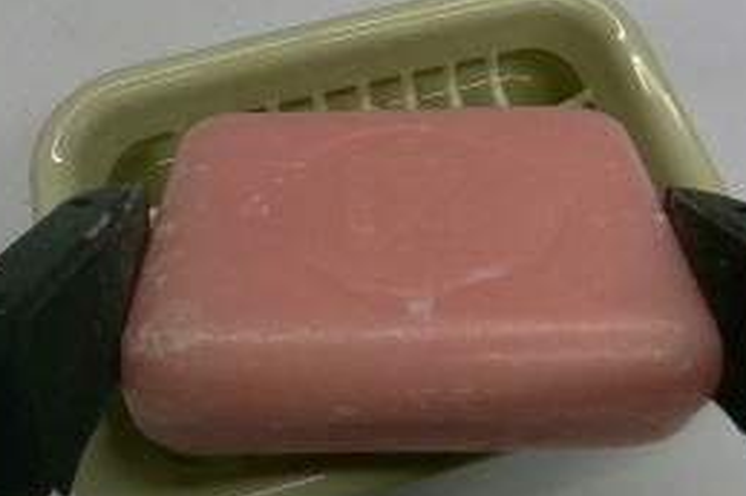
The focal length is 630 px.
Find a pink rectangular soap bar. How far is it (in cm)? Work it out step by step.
Pixel: (419, 286)
Edge pixels: (140, 287), (690, 274)
Apparent size = √((690 − 140)² + (287 − 274)²) = 550 px
Physical size ≈ 6.8 cm
Depth = focal length × physical size / apparent size = 630 × 6.8 / 550 = 7.8 cm
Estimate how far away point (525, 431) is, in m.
0.070
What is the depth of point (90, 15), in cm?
16.4
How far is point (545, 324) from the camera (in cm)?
7.0
